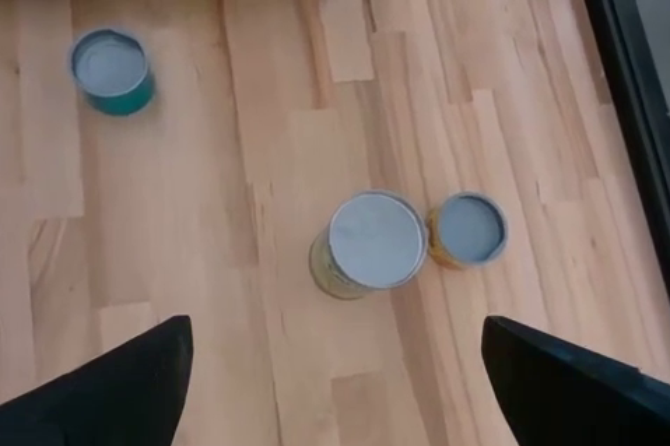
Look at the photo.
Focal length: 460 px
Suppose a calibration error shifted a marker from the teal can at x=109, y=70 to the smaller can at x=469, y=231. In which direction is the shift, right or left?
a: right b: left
a
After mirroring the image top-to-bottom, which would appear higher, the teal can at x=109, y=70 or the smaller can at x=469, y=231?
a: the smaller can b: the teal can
a
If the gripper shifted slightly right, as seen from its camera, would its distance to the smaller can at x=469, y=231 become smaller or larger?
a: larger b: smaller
b
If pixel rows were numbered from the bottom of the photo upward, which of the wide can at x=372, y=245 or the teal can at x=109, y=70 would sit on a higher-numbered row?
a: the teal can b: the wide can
a
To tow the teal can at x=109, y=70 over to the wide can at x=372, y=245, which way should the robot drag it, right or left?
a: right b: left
a
